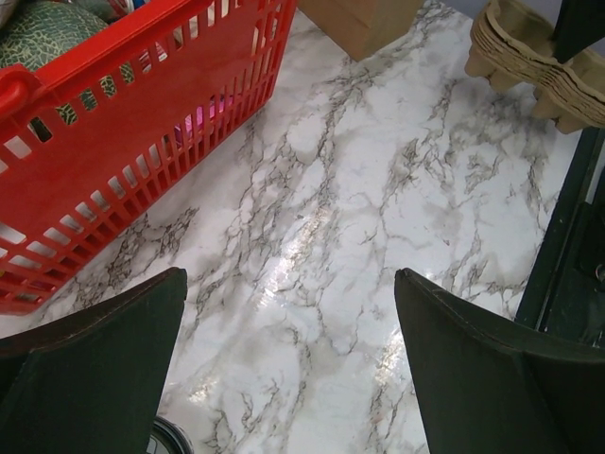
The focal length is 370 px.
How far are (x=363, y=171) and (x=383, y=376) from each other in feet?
0.811

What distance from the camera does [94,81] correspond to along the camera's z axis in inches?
8.35

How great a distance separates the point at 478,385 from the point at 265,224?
364 mm

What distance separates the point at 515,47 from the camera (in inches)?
16.65

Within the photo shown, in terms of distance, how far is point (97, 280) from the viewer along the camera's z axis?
1.250 ft

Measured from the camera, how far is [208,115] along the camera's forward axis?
374 millimetres

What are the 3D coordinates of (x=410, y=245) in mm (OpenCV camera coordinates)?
(127, 17, 447)

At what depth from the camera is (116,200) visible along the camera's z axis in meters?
0.338

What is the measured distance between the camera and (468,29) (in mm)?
619

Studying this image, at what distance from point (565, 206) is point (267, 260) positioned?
41.5 cm

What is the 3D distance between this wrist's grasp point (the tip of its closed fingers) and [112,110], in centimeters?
19.6

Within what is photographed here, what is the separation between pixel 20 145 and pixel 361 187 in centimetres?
34.8

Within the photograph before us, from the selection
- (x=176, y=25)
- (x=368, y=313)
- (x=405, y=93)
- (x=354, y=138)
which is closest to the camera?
(x=176, y=25)

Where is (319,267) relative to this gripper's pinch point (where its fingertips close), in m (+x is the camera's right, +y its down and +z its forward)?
(0.023, 0.022, 0.271)

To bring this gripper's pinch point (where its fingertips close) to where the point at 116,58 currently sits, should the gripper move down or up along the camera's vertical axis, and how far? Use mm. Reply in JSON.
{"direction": "up", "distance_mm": 120}

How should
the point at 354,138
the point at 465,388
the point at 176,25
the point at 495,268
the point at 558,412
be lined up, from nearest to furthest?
the point at 558,412 < the point at 465,388 < the point at 176,25 < the point at 495,268 < the point at 354,138

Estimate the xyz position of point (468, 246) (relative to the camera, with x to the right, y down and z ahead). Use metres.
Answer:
(0.202, 0.018, 0.457)

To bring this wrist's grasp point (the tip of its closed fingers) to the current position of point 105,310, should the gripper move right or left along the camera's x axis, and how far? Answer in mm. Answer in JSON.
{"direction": "left", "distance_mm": 47}

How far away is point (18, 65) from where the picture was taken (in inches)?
6.96

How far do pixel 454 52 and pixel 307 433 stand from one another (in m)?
0.588

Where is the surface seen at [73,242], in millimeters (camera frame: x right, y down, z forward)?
(-207, 10, 328)

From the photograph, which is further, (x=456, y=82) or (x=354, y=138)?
(x=456, y=82)

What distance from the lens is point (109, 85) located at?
0.838 ft

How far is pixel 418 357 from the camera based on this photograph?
120 mm

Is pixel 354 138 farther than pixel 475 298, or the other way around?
pixel 354 138

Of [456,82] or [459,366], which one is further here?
[456,82]

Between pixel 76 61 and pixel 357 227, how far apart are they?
1.059 ft
